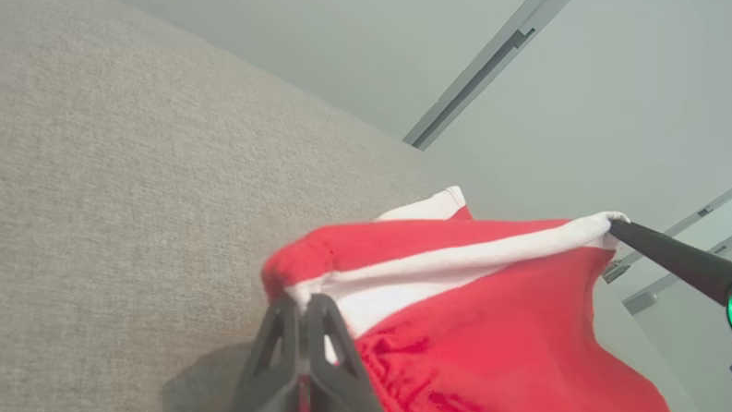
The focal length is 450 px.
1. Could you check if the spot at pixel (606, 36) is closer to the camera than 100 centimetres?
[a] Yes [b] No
a
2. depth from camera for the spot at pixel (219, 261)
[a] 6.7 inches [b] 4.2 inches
a
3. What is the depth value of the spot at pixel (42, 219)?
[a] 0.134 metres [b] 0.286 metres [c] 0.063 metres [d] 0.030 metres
a
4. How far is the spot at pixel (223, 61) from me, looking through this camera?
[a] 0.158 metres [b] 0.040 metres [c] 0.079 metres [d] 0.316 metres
d
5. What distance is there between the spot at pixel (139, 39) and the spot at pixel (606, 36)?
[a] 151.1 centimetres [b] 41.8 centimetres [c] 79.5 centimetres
c
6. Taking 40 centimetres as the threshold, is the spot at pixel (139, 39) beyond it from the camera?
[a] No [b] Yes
a
